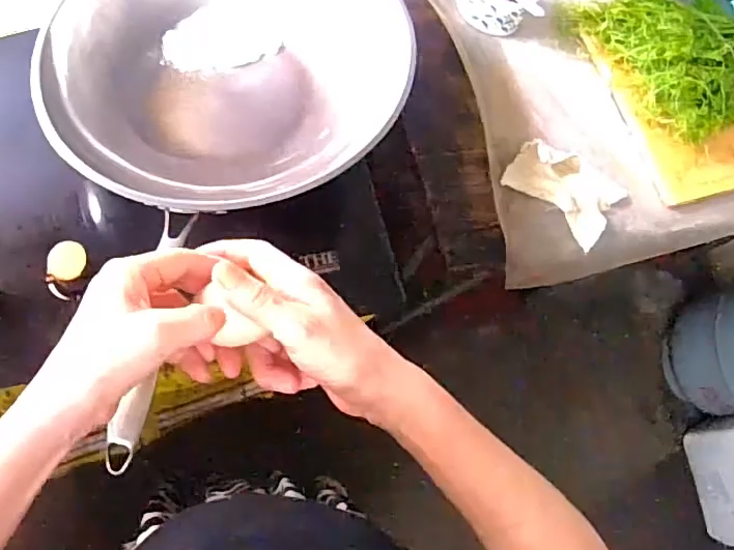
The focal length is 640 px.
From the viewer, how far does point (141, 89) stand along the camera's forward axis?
24.10 inches

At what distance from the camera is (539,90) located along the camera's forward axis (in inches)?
28.95

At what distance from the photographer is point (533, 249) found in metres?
0.665

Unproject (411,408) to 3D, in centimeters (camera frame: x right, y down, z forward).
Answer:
(2.6, 7.5, 35.8)

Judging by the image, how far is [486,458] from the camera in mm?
363

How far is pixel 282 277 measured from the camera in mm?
373

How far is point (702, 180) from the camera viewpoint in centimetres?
73.5

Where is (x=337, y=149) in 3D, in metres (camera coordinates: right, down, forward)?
(-0.023, -0.107, 0.534)

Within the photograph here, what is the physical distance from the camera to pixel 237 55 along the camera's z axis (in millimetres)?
643

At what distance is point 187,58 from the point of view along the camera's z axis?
2.078 feet

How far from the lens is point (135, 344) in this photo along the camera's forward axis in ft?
0.980

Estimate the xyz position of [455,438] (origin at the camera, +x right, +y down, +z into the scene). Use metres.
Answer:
(0.054, 0.095, 0.364)
